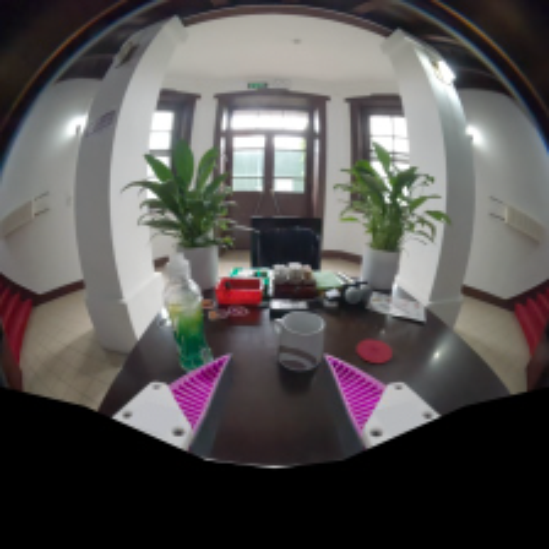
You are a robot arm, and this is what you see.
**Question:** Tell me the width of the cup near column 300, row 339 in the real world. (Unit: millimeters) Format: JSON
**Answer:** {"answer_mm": 78}

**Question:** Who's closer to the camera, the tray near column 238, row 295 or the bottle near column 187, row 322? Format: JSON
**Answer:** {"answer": "bottle"}

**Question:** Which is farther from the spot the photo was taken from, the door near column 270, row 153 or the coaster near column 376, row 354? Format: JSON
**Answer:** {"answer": "door"}

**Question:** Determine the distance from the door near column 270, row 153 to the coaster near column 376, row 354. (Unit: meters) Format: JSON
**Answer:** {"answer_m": 3.704}

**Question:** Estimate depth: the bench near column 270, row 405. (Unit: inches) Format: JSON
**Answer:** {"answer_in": 12.2}

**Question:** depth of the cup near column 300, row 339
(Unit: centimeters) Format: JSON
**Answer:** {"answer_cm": 37.0}

